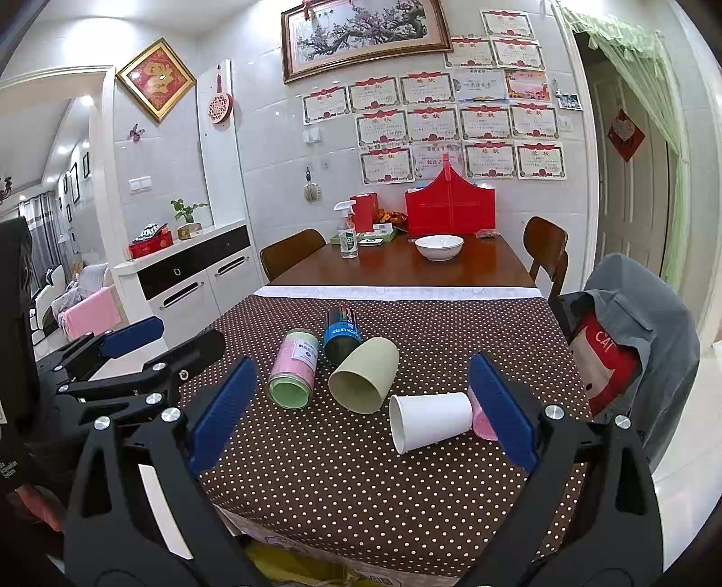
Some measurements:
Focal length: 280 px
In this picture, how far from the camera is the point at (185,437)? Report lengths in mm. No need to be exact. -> Measured from the camera, the point at (185,437) is 60 mm away.
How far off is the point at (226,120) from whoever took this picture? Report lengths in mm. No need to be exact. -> The camera sees the point at (226,120) at a depth of 1465 mm.
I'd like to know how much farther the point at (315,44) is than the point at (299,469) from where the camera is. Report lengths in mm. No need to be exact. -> The point at (315,44) is more remote from the camera than the point at (299,469) by 879 mm.
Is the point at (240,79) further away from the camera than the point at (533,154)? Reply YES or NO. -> YES.
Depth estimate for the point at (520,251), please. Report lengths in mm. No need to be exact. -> The point at (520,251) appears at a camera distance of 1297 mm.
